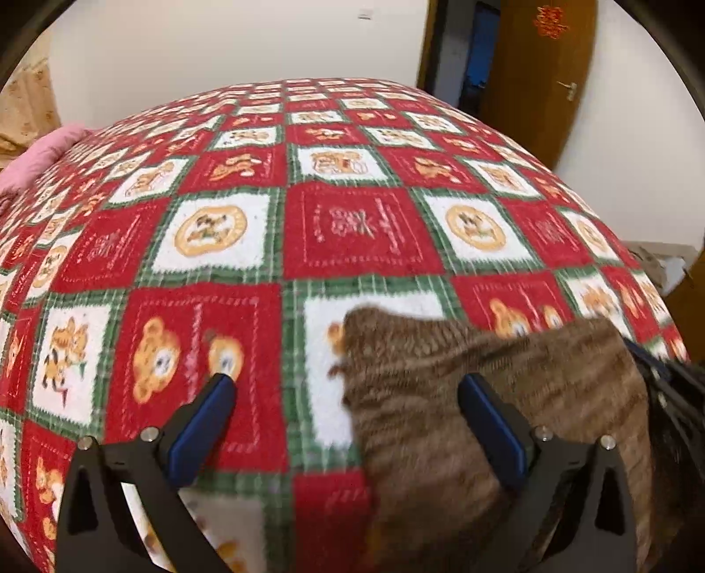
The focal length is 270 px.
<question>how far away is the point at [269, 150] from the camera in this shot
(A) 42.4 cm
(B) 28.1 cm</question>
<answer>B</answer>
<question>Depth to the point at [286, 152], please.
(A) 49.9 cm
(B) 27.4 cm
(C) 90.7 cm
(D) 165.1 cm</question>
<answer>B</answer>
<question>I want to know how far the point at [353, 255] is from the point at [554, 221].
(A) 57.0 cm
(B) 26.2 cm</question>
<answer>B</answer>
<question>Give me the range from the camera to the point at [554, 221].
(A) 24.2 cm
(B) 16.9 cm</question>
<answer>A</answer>
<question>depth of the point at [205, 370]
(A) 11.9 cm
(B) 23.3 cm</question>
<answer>A</answer>
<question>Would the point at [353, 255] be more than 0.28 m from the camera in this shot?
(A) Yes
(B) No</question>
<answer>B</answer>
